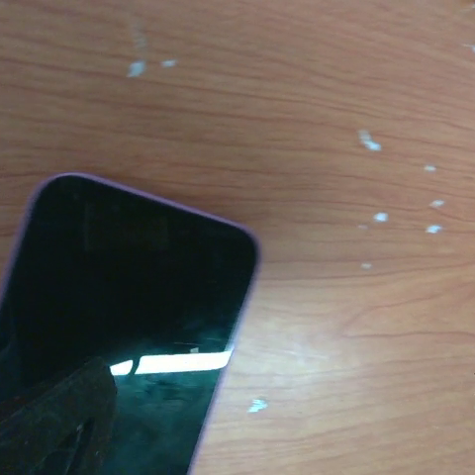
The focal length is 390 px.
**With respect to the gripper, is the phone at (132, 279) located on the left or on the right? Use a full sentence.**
Measured against the claw, the phone at (132, 279) lies left.

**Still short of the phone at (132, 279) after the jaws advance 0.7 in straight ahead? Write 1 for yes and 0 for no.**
1

